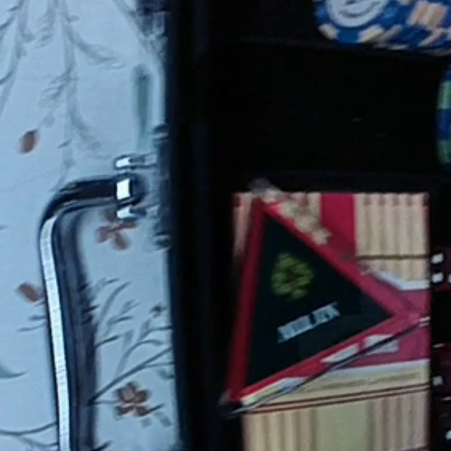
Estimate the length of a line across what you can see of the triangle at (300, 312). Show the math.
Physical size ≈ 5.3 cm
Edges: (250, 210), (328, 369)
Size in pixels = √((328 − 250)² + (369 − 210)²) = 177 px
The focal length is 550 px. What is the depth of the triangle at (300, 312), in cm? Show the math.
Distance from the camera = focal length × physical size / size in pixels = 550 × 5.3 / 177 = 16.5 cm
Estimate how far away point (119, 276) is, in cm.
17.3
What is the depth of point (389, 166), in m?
0.177
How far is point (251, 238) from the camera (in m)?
0.157
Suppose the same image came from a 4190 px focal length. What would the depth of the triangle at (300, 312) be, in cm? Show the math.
Distance from the camera = focal length × physical size / size in pixels = 4190 × 5.3 / 177 = 125.5 cm
